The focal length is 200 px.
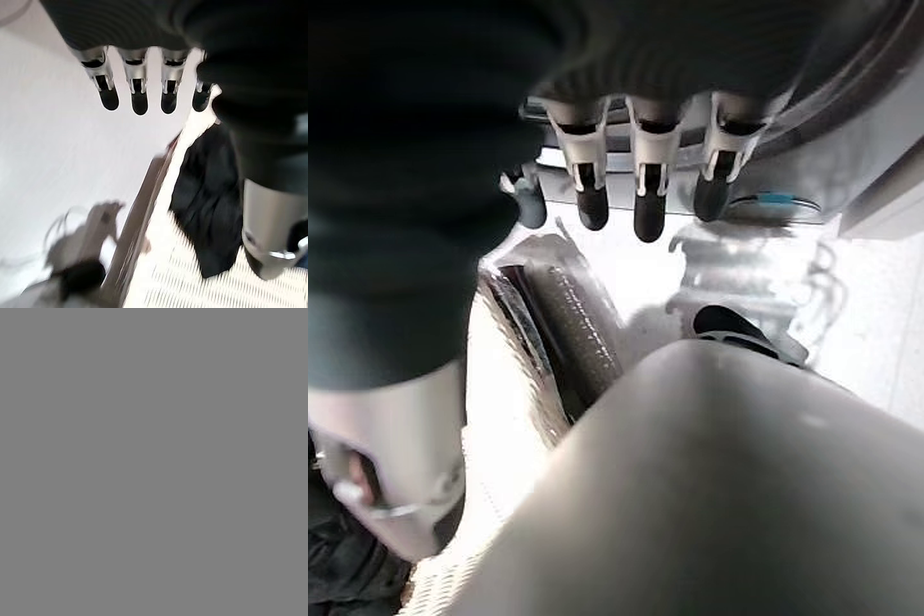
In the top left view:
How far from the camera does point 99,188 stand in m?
0.718

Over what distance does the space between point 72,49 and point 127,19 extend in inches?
1.28

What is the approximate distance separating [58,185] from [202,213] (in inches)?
21.38

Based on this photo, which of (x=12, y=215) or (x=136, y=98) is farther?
(x=12, y=215)

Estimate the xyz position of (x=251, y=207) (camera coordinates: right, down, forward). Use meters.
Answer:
(0.040, 0.022, 0.084)

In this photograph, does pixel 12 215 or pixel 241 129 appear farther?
pixel 12 215

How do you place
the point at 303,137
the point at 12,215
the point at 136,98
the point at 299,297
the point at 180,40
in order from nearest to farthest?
the point at 303,137 < the point at 180,40 < the point at 136,98 < the point at 299,297 < the point at 12,215

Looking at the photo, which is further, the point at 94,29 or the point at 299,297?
the point at 299,297

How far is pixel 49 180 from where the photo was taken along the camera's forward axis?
2.239 feet

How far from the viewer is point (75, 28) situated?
77mm

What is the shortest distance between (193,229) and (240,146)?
294 mm

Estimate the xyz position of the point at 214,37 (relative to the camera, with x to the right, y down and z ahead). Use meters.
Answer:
(0.016, -0.031, 0.056)

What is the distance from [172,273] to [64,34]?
0.345 m

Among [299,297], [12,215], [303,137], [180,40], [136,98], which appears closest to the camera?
[303,137]

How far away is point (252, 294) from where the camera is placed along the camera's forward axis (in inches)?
12.97

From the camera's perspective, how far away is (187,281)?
31.8 centimetres

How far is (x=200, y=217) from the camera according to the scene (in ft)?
1.093

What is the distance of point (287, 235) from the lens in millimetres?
83

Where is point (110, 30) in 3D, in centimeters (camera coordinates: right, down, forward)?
(-1.6, -4.4, 7.5)

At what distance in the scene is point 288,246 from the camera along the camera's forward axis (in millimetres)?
86

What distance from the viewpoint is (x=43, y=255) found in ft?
1.892

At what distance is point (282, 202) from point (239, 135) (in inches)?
1.19
